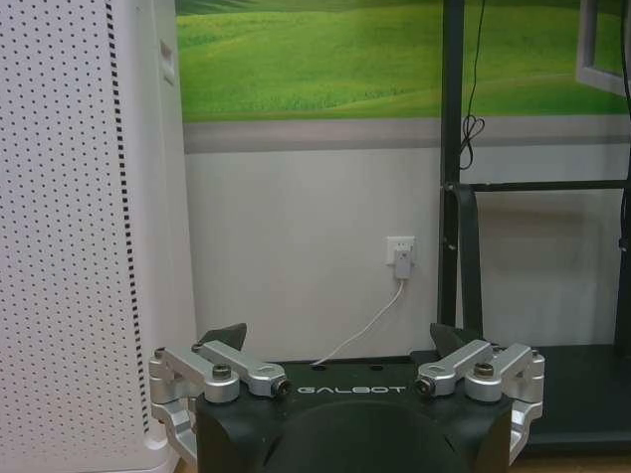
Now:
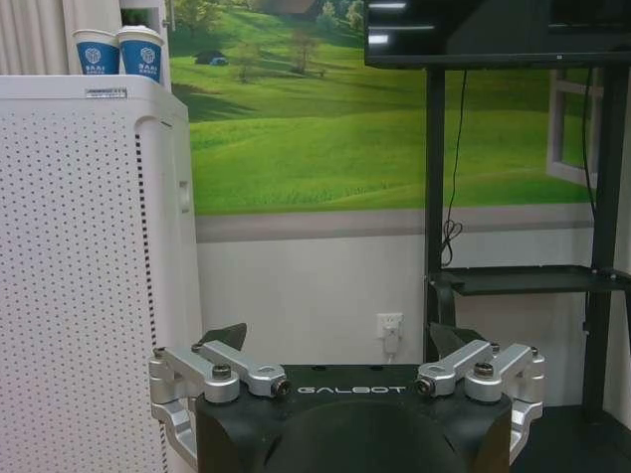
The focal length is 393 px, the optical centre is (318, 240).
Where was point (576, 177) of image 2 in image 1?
[610, 85]
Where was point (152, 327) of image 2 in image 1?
[123, 188]
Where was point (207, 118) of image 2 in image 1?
[198, 11]
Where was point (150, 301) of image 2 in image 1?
[121, 156]
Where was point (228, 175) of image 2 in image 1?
[221, 76]
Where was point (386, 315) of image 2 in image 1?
[397, 239]
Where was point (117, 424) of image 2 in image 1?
[82, 309]
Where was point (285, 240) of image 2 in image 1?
[284, 152]
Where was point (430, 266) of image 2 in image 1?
[447, 174]
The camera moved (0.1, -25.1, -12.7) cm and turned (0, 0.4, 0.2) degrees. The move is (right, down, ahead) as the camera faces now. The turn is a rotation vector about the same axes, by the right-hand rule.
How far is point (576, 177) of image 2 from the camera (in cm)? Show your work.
In image 1: (610, 85)
Lens distortion: small
Without the rotation = (610, 85) rotated by (0, -0.4, -0.2) degrees = (605, 85)
Parallax in y = 85 - 177 = -92 px
Pixels from centre = 85 - 240 = -155 px
Depth = (focal length · move down - pixels from centre · move ahead) / parallax = (393 · (-25.1) - (-155) · (-12.7)) / (-92) = (-9864.3 - 1968.5) / (-92) = -11832.8 / (-92) = 128.6 cm
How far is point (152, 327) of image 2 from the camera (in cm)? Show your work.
In image 1: (123, 188)
Lens distortion: small
Without the rotation = (123, 188) rotated by (0, -0.4, -0.2) degrees = (119, 189)
Parallax in y = 189 - 327 = -138 px
Pixels from centre = 189 - 240 = -51 px
Depth = (focal length · move down - pixels from centre · move ahead) / parallax = (393 · (-25.1) - (-51) · (-12.7)) / (-138) = (-9864.3 - 647.7) / (-138) = -10512 / (-138) = 76.2 cm
